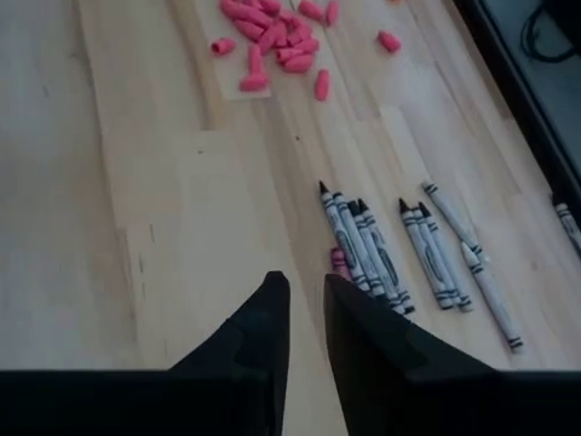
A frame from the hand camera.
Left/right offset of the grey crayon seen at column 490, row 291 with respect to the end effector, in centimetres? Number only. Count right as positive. 15.8
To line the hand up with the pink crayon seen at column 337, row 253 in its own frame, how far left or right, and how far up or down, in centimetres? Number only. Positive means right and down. (3.5, 6.7)
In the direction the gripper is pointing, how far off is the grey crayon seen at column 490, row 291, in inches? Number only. 6.7
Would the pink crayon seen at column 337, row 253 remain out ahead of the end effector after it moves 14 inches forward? nope
